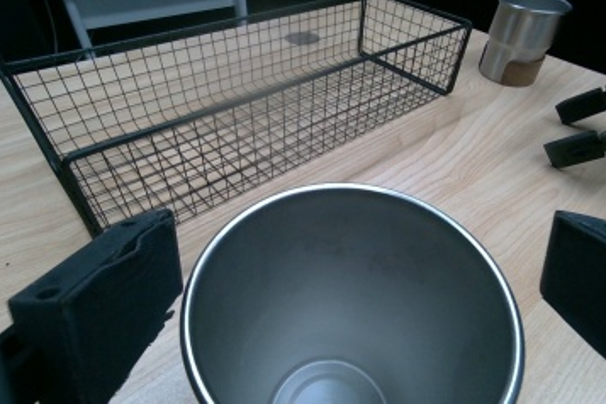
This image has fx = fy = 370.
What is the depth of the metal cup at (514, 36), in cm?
40.0
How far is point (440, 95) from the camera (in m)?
0.412
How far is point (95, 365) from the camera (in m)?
0.061
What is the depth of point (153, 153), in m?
0.306
